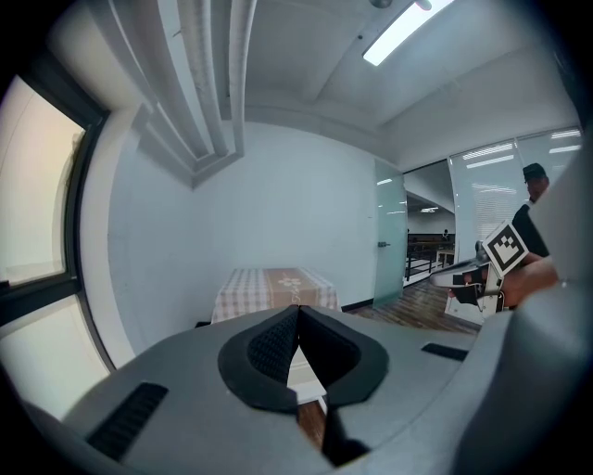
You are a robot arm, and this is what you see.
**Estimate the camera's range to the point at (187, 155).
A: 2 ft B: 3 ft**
B

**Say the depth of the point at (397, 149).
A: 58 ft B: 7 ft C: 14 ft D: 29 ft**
B

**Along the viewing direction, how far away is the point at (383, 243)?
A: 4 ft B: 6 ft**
B

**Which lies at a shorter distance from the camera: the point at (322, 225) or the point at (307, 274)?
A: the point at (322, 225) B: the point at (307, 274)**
B

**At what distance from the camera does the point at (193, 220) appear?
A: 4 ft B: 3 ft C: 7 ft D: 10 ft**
A

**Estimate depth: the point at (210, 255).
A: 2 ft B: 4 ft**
B

